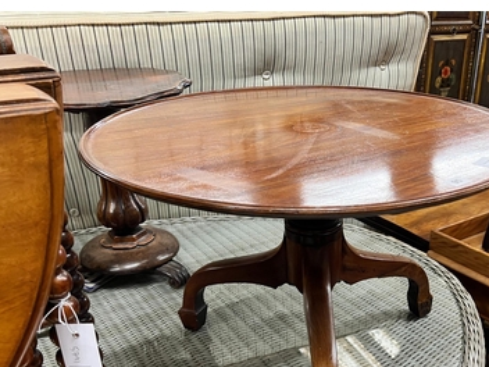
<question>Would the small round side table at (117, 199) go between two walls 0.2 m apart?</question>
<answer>no</answer>
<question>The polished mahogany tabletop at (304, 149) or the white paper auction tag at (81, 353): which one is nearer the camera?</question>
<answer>the white paper auction tag</answer>
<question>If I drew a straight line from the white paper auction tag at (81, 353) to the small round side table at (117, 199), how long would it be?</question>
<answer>0.84 m</answer>
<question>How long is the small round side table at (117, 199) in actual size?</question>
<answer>0.49 m</answer>
